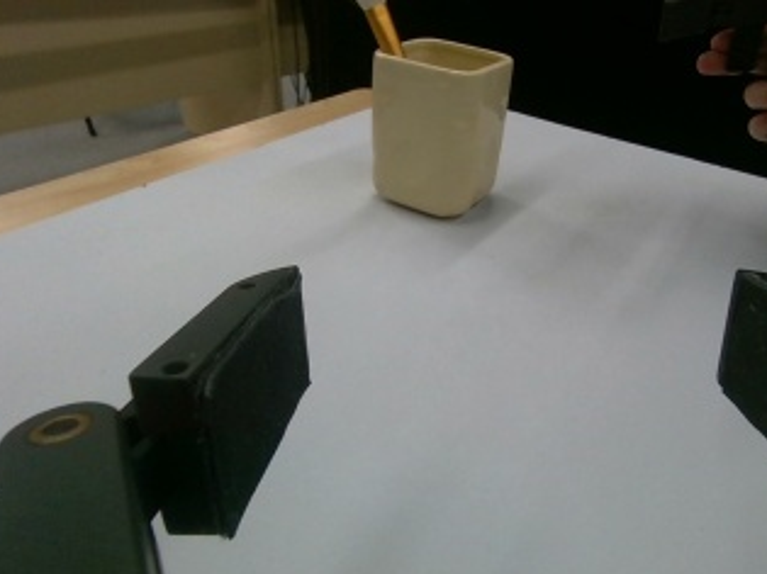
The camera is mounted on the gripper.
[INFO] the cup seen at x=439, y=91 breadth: 9.4 centimetres.
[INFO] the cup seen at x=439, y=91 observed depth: 34.8 centimetres.
